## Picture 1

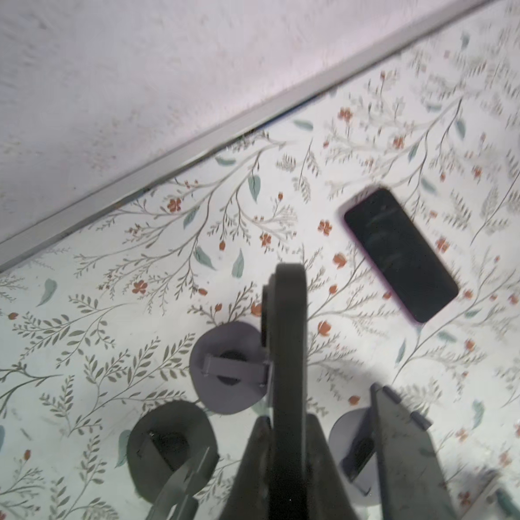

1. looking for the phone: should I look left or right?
Right.
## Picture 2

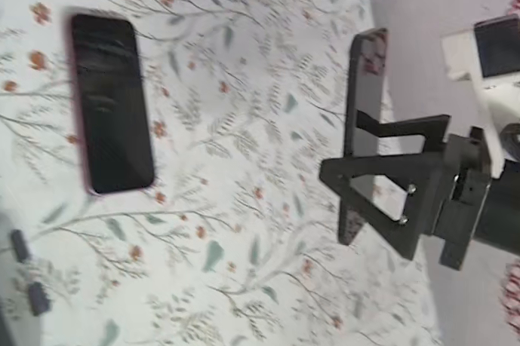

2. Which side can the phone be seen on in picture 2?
Left.
